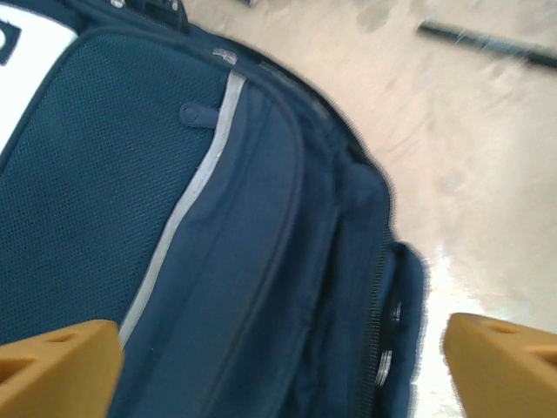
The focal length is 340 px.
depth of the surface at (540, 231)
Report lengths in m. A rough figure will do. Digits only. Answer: 0.25
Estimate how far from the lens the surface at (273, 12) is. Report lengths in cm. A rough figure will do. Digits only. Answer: 30
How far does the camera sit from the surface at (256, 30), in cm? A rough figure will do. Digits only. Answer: 29
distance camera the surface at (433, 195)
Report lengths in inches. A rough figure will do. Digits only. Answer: 10
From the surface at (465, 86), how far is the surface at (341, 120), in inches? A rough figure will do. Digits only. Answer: 6
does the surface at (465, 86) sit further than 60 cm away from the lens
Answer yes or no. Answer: No
